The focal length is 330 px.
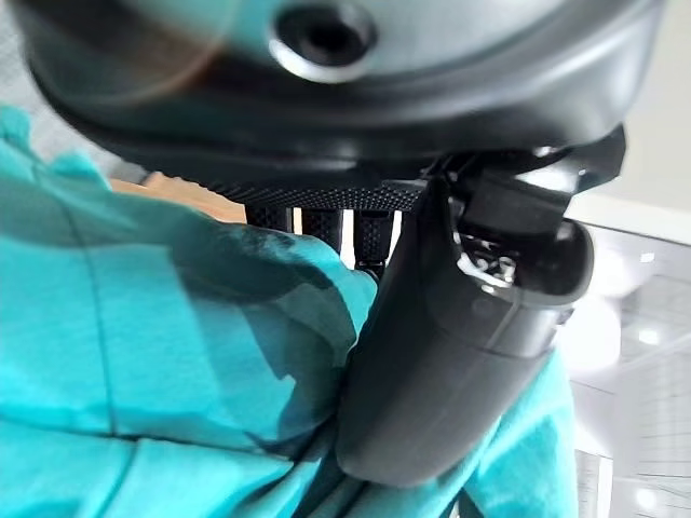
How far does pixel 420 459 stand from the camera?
0.085m

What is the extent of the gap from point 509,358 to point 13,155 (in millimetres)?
138

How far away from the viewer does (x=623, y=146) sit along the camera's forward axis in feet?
0.201

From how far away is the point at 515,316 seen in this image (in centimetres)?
6.2

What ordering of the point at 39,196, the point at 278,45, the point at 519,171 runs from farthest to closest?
the point at 39,196, the point at 519,171, the point at 278,45

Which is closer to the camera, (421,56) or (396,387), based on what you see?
(421,56)

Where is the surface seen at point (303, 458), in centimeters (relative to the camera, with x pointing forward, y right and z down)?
(7.8, -1.4, 4.4)

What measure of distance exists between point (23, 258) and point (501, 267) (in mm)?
108

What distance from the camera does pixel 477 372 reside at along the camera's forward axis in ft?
0.230

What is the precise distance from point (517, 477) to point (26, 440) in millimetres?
118

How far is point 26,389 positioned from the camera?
67mm

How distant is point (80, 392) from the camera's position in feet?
0.238

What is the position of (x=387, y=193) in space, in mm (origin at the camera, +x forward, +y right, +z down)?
(81, 6, -19)

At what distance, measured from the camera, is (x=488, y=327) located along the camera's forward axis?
0.208ft

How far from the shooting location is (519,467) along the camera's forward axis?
0.093 metres

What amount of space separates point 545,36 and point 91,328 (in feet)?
0.337

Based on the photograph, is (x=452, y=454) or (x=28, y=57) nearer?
(x=28, y=57)

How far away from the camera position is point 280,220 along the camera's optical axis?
0.115 meters

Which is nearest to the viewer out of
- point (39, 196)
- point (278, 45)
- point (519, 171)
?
point (278, 45)

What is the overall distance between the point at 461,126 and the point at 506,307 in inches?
1.30

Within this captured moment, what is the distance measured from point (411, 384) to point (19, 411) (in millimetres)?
83

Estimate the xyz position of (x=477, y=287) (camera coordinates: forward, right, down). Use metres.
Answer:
(0.061, 0.022, 0.003)

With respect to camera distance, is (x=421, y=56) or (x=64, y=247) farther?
(x=64, y=247)
